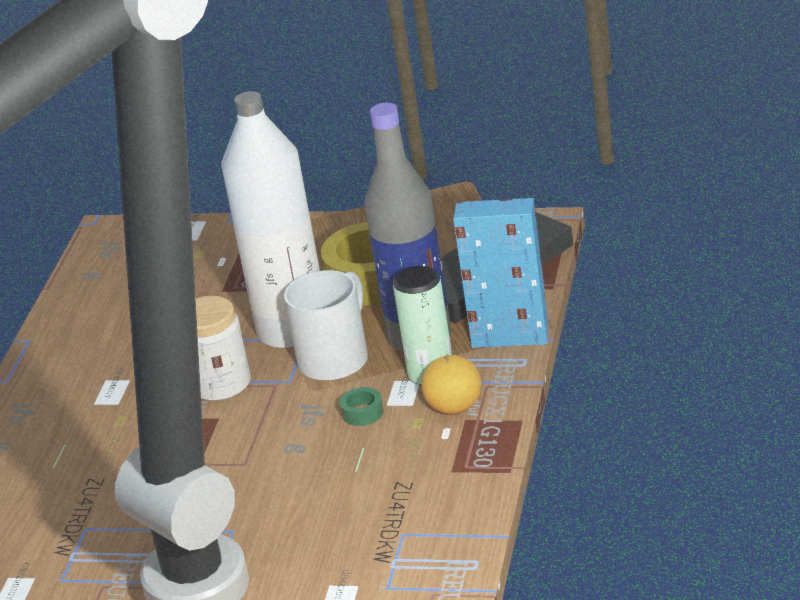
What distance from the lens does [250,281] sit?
2.568m

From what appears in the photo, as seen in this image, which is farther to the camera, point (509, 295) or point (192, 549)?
point (509, 295)

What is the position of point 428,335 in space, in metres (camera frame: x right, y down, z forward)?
(0.032, 0.039, 2.454)

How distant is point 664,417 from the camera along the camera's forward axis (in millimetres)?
3731

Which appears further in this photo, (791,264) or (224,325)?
(791,264)

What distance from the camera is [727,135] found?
4.480 m

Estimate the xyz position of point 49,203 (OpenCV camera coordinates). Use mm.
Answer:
(-734, -202, 4626)

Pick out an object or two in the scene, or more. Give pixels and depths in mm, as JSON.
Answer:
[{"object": "box", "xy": [501, 272], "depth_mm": 2484}, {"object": "mug", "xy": [327, 324], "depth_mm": 2491}]

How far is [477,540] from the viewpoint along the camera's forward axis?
89.03 inches

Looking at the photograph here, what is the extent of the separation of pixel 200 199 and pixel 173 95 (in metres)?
2.583

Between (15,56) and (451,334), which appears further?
(451,334)

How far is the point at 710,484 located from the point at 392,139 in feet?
4.383

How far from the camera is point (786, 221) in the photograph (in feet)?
13.729

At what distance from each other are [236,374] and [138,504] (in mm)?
373

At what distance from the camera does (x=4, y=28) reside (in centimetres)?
537.4

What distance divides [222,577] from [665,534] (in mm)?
1403

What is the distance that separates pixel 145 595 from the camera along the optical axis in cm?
223.2

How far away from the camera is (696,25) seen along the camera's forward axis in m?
4.897
